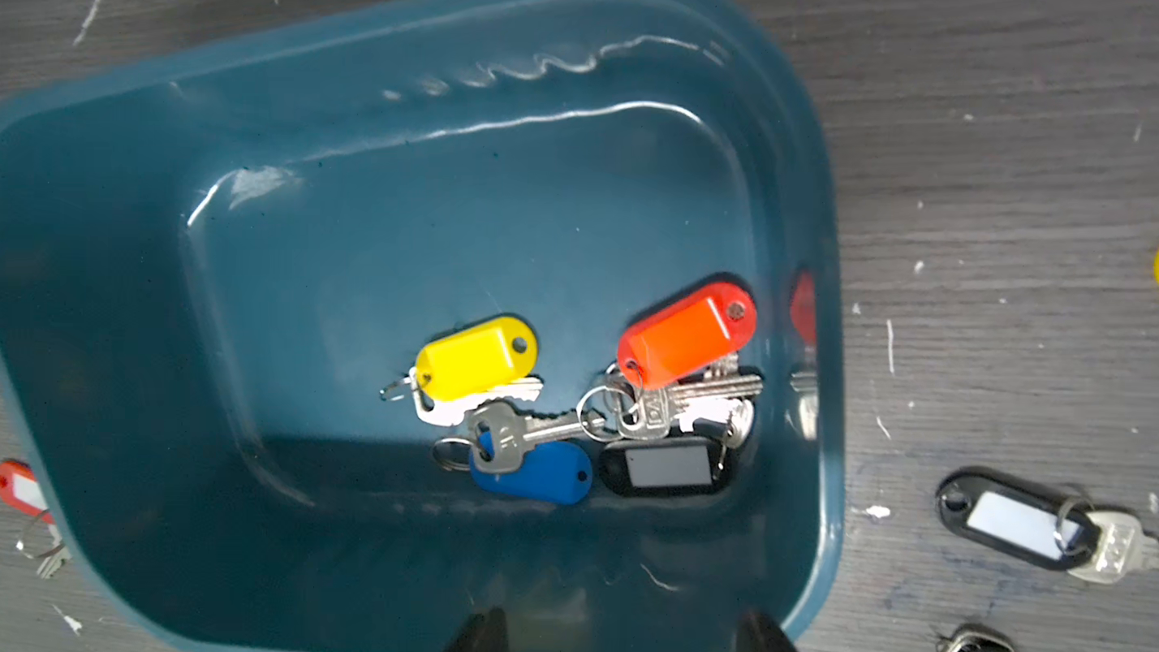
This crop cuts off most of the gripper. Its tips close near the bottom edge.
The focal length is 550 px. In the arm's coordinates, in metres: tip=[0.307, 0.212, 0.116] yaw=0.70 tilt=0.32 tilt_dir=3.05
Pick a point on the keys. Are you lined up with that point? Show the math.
Keys: at (644, 412)
Spot straight below the gripper: (703, 413)
Offset right in the image ≈ -0.020 m
Offset up in the image ≈ -0.001 m
Image right, in the arm's axes = (cos(yaw), sin(yaw)) = (cos(0.70), sin(0.70)) = (0.765, 0.644)
Image up, in the arm's axes = (-sin(yaw), cos(yaw)) = (-0.644, 0.765)
Move = offset right · image right + offset up · image up = -0.020 · (0.765, 0.644) + (-0.001) · (-0.644, 0.765) = (-0.015, -0.014) m
Target = tip + move = (0.307, 0.212) + (-0.015, -0.014) = (0.292, 0.198) m
Length of the move = √((-0.015)² + (-0.014)²) = 0.021 m
Lined up (within 0.02 m)? 0.021 ≥ 0.02, so no
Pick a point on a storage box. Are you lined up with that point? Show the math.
Storage box: at (88, 342)
Spot straight below the gripper: (703, 413)
Offset right in the image ≈ -0.189 m
Offset up in the image ≈ 0.026 m
Image right, in the arm's axes = (cos(yaw), sin(yaw)) = (cos(0.70), sin(0.70)) = (0.765, 0.644)
Image up, in the arm's axes = (-sin(yaw), cos(yaw)) = (-0.644, 0.765)
Move = offset right · image right + offset up · image up = -0.189 · (0.765, 0.644) + 0.026 · (-0.644, 0.765) = (-0.161, -0.102) m
Target = tip + move = (0.307, 0.212) + (-0.161, -0.102) = (0.146, 0.110) m
Length of the move = √((-0.161)² + (-0.102)²) = 0.191 m
Lined up (within 0.02 m)? 0.191 ≥ 0.02, so no
